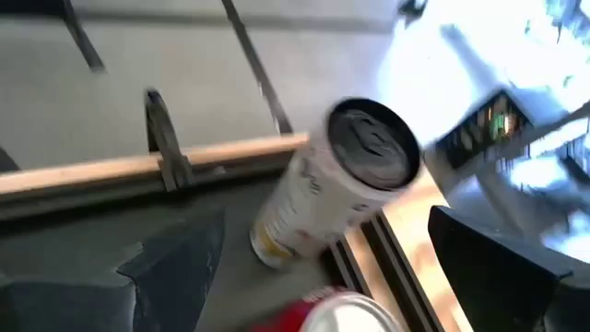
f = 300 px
Prompt: Going 6 centimeters along the direction the fingers point: short of the can seen at (x=351, y=171) still?
Response: no

Prompt: What horizontal-and-vertical displacement aligns the gripper with the can seen at (x=351, y=171)? (in centimeters)
Response: 1.6 centimeters to the right, 0.1 centimeters up

